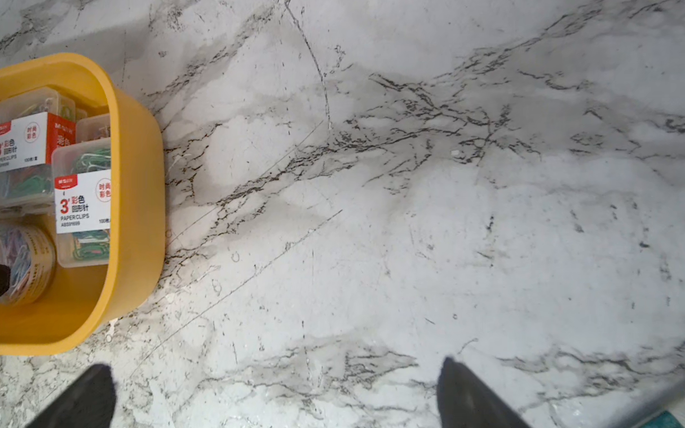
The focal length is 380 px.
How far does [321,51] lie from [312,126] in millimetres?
48

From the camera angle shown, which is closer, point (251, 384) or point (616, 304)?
point (616, 304)

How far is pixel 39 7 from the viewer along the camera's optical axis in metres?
0.28

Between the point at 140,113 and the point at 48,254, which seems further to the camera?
the point at 48,254

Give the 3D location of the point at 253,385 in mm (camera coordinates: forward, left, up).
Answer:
(239, 57, -98)

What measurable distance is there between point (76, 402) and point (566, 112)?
244 mm

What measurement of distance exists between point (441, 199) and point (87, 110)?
0.25 metres

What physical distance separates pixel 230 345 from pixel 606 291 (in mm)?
206

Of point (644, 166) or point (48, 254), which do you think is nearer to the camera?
point (644, 166)

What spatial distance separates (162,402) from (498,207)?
0.24m

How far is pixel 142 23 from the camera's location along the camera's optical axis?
0.874ft

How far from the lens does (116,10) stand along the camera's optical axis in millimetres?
271

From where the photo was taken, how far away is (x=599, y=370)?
216 mm

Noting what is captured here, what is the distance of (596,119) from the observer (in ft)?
0.72

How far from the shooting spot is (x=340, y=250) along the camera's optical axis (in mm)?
235

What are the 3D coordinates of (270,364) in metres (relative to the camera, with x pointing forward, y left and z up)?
(0.238, 0.046, -0.085)

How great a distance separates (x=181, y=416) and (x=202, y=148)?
0.17 meters

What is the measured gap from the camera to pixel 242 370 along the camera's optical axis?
0.788 ft

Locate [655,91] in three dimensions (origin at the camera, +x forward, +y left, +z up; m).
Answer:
(0.218, -0.155, 0.059)

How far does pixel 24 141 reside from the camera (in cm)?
21.1

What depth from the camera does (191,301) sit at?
0.25m
